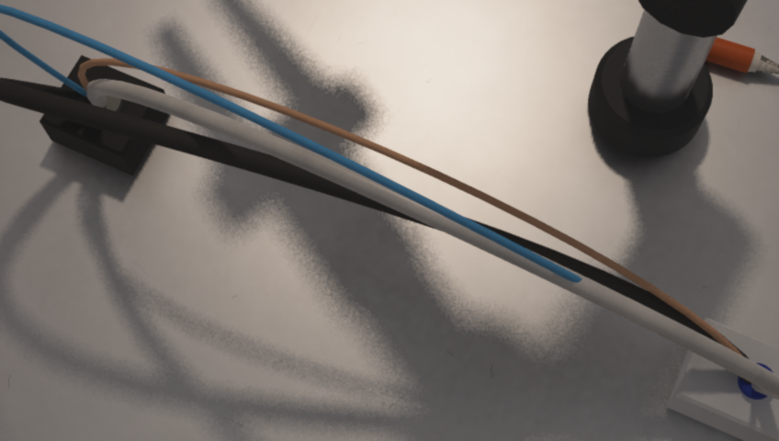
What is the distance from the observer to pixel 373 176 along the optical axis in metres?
0.498

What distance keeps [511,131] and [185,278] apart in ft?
0.749

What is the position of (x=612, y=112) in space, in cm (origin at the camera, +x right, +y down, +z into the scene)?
(13.8, -6.7, 72.4)

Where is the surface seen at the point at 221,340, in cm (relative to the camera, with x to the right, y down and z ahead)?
(-10.1, 7.3, 70.6)

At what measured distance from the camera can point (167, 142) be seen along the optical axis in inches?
23.37

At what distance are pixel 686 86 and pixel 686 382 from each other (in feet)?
0.575

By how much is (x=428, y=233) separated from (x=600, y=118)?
0.430ft

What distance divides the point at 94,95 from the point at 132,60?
18.9 centimetres

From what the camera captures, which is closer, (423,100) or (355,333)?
(355,333)

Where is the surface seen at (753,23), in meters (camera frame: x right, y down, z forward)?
(0.245, -0.133, 0.786)

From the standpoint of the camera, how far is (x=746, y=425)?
0.655m

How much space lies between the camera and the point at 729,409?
65.7cm

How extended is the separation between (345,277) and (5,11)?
0.908 ft

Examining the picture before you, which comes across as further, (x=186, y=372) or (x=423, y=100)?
(x=423, y=100)

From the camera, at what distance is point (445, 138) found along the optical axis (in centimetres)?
75.6

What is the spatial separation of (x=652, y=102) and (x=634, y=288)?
0.459 ft

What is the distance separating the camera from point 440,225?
21.07 inches

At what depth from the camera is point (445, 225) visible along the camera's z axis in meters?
0.535

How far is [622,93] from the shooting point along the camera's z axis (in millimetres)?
727

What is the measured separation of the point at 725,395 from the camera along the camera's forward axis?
66.0 cm
